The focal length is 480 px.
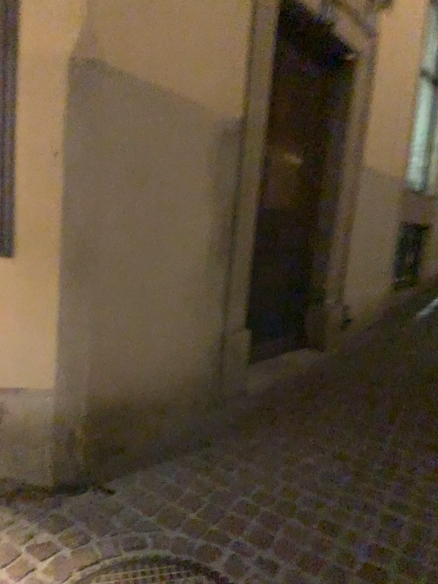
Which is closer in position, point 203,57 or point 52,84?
point 52,84

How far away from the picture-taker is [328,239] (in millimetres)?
3799

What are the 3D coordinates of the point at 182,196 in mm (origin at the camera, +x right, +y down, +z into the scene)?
(-160, -402, 2176)

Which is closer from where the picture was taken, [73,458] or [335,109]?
[73,458]

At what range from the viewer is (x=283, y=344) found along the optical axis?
360 cm

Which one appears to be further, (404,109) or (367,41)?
(404,109)

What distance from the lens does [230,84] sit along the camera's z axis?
2.33 meters

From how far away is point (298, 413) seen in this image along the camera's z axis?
279cm

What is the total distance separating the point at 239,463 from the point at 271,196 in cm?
167

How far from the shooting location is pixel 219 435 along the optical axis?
2.47 metres

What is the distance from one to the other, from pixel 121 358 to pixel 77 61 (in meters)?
1.16

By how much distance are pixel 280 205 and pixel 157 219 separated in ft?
4.50

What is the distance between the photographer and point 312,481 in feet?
7.05

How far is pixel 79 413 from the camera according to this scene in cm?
196

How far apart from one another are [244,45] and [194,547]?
2.22m

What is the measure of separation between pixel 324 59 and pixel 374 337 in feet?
7.71

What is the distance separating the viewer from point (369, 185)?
157 inches

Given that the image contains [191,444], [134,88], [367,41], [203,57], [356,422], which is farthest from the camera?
[367,41]

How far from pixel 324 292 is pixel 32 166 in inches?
102

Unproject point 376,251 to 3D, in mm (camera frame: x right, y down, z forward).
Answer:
(1415, -310, 4328)

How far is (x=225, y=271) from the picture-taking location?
254cm

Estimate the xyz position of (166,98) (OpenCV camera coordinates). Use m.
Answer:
(-0.21, -0.77, 2.00)

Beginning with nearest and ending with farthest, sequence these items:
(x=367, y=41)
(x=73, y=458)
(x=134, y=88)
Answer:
1. (x=134, y=88)
2. (x=73, y=458)
3. (x=367, y=41)
